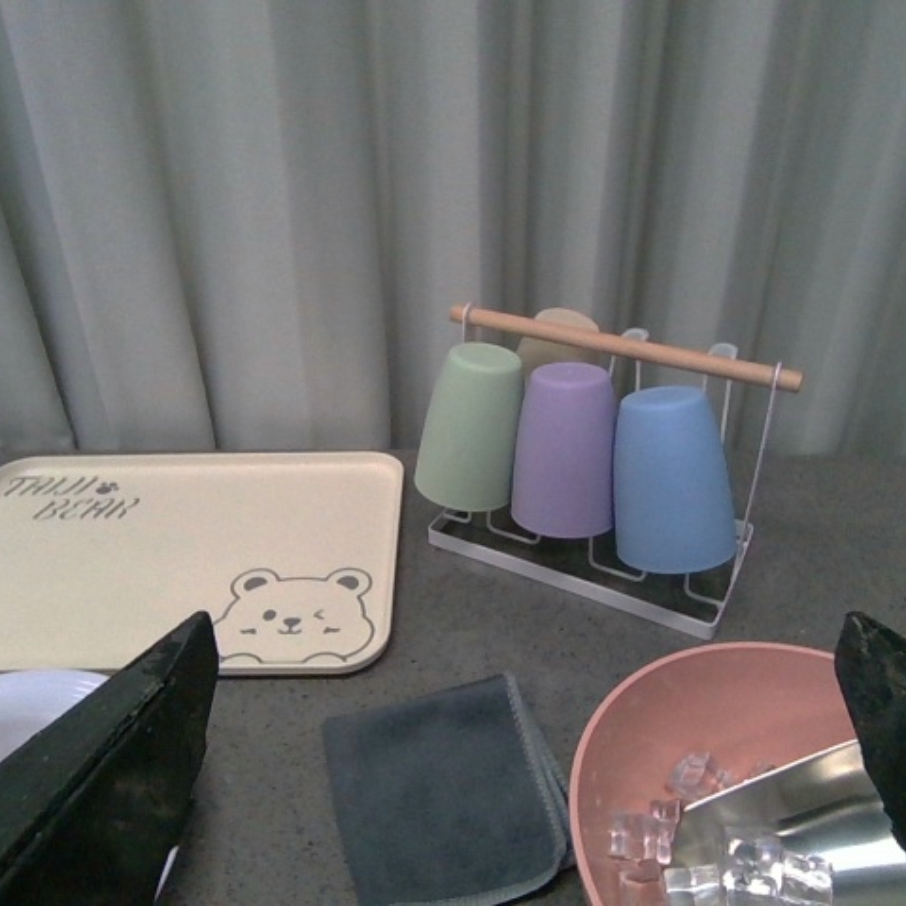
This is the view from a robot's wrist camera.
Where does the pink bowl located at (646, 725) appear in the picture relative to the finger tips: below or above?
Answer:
The pink bowl located at (646, 725) appears below the finger tips in the picture.
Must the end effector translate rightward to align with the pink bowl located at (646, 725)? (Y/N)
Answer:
Y
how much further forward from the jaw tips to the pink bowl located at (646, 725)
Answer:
Still 18.2 centimeters.
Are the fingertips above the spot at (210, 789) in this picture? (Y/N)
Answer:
Y.
